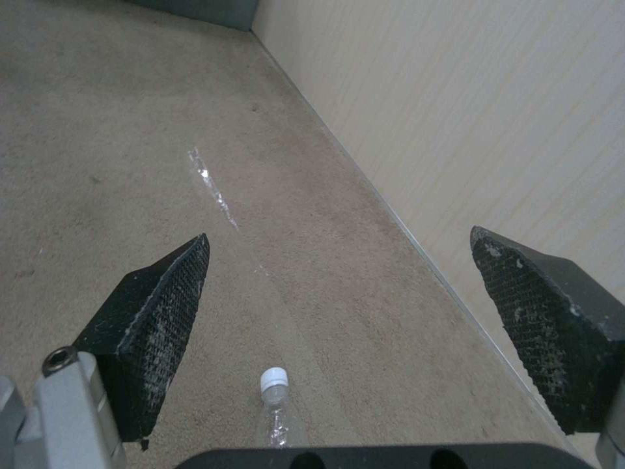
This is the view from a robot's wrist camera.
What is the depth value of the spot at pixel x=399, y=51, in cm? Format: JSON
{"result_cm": 64.1}
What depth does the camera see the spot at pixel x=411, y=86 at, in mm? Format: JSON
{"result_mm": 636}
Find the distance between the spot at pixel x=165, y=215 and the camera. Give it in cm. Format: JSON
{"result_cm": 39.4}
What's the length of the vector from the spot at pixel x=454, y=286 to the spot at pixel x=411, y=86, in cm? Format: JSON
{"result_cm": 31.8}
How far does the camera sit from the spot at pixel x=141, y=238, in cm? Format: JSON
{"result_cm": 36.3}
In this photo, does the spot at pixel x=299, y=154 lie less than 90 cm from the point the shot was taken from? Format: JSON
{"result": true}
